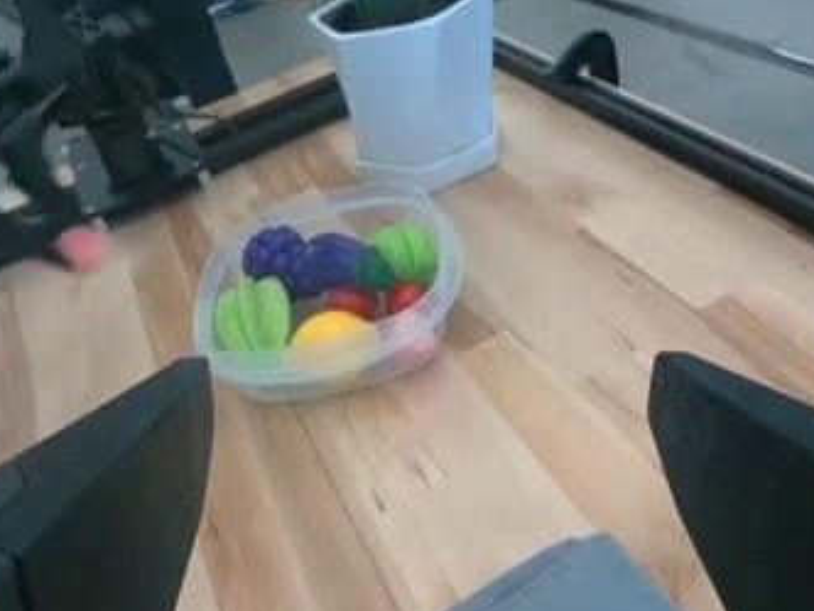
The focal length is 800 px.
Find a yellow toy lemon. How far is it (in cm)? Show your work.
Location: (337, 337)
Endpoints: (321, 375), (347, 314)
Span in pixels = sqrt((347 - 321)^2 + (375 - 314)^2) = 66 px
Physical span ≈ 4.0 cm
Depth = focal length * physical span / span in pixels = 800 * 4.0 / 66 = 48.5 cm
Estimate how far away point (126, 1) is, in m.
1.06
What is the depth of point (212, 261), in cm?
56.0
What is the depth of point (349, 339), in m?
0.46
